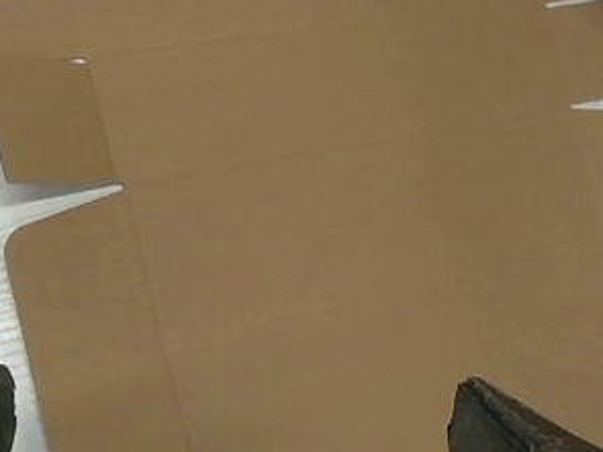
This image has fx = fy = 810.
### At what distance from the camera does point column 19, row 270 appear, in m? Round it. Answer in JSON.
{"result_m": 0.33}

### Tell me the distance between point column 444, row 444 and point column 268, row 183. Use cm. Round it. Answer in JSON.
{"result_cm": 15}

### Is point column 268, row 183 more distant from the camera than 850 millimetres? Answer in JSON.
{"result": false}

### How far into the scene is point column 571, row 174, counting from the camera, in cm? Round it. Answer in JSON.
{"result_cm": 45}

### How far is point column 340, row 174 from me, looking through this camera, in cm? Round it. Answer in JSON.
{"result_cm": 40}

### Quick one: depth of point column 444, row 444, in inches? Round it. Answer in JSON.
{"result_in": 15}

